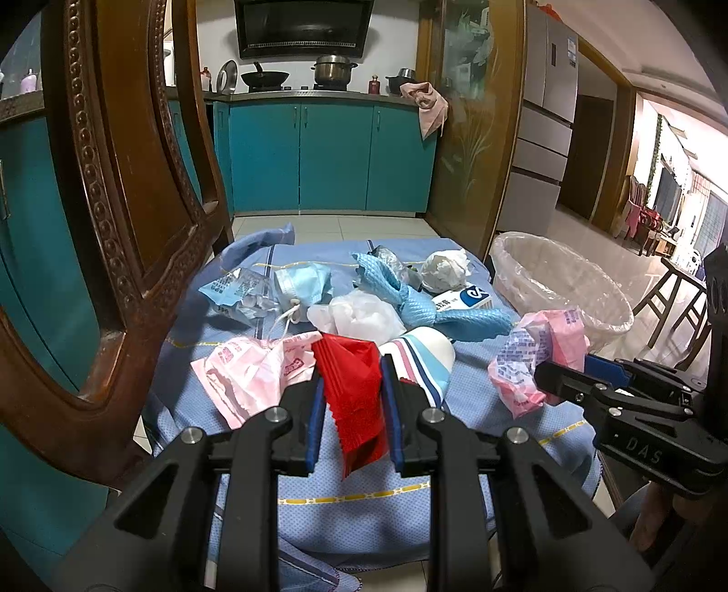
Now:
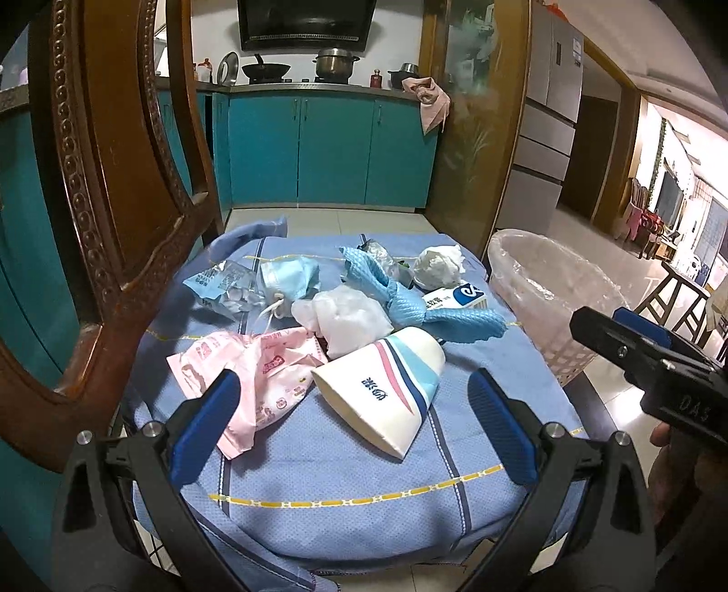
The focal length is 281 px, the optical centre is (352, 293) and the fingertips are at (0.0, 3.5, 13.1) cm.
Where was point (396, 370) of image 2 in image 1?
[415, 367]
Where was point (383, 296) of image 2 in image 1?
[396, 300]
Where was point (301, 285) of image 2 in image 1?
[316, 291]
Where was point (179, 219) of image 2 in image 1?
[193, 227]
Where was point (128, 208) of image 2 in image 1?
[146, 217]
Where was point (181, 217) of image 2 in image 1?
[194, 226]
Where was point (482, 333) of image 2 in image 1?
[490, 331]
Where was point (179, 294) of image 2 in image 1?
[192, 302]
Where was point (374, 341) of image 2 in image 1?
[390, 341]
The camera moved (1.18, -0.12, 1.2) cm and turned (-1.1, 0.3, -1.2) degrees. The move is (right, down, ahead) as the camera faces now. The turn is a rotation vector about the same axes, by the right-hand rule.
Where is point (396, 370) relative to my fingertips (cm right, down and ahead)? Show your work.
In image 1: (415, 367)
Lens distortion: too large to triangulate
Depth ≈ 20.3 cm
Right of the camera ≈ 3.3 cm
Down from the camera ≈ 5.7 cm
From the fingertips = (right, down, depth) − fingertips = (3.3, 5.7, 20.3) − (0.0, 3.5, 13.1) = (3.3, 2.2, 7.2) cm
Between the fingers? no
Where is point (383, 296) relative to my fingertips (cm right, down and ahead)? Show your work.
In image 1: (396, 300)
Lens distortion: small
With the camera's turn undone = (396, 300) rotated by (1.1, -0.3, 1.2) degrees = (394, 296)
Parallax in x = 394 − 383 = 11 px
Pixels from centre = 394 − 352 = 42 px
Depth = (focal length × move right − pixels from centre × move ahead) / parallax = (281 × 1.18 − 42 × 1.2) / 11 = (331.58 − 50.4) / 11 = 281.18 / 11 = 25.6 cm
Right of the camera = (x − centre x) × depth / focal length = (383 − 352) × 25.6 / 281 = 2.8 cm
Down from the camera = (y − centre y) × depth / focal length = (296 − 293) × 25.6 / 281 = 0.3 cm
From the fingertips = (right, down, depth) − fingertips = (2.8, 0.3, 25.6) − (0.0, 3.5, 13.1) = (2.8, -3.2, 12.5) cm
Between the fingers? no
